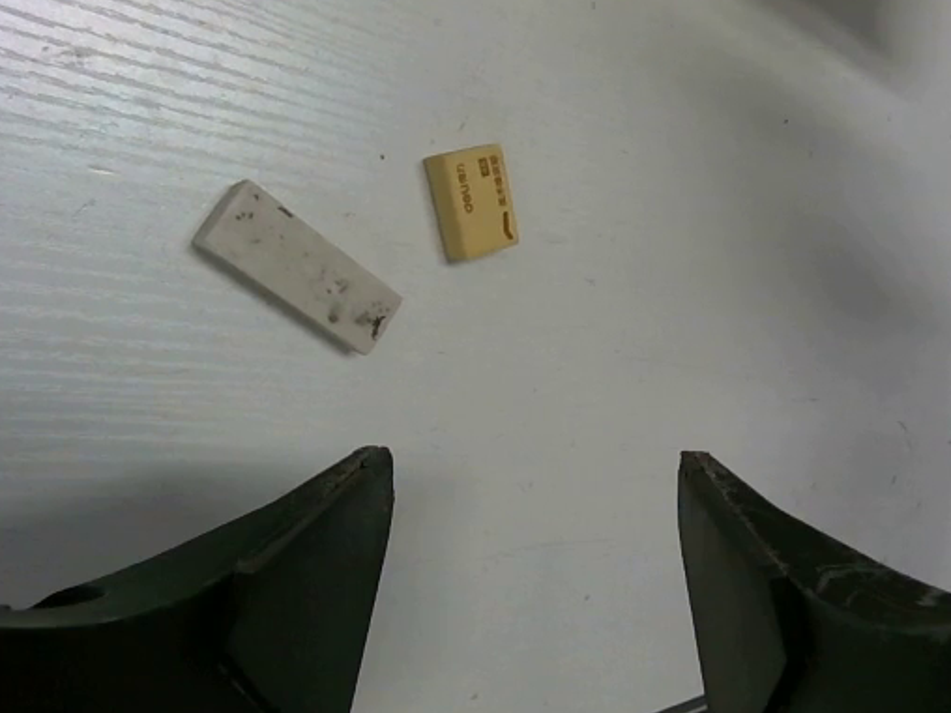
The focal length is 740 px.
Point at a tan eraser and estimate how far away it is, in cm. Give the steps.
Pixel: (474, 206)
Edge pixels: (461, 151), (484, 255)
Apparent size = √((484 − 461)² + (255 − 151)²) = 107 px
Real size ≈ 3.2 cm
Distance from the camera = focal length × real size ÷ apparent size = 740 × 3.2 ÷ 107 = 22.1 cm
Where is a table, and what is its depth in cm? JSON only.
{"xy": [760, 302], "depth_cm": 35.0}
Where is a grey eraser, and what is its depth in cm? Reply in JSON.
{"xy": [296, 264], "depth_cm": 19.5}
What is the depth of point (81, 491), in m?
0.18
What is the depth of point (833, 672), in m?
0.06
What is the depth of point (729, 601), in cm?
10.2
